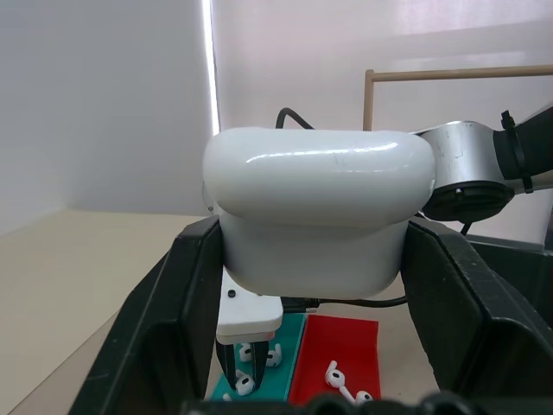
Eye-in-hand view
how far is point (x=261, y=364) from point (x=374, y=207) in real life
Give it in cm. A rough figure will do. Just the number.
23

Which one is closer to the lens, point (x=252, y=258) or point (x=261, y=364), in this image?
point (x=252, y=258)

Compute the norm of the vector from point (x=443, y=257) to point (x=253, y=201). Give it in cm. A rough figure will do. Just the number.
4

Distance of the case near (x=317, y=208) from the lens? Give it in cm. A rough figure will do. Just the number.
7

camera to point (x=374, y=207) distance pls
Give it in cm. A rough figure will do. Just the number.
7

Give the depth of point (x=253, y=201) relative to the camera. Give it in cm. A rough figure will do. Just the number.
8

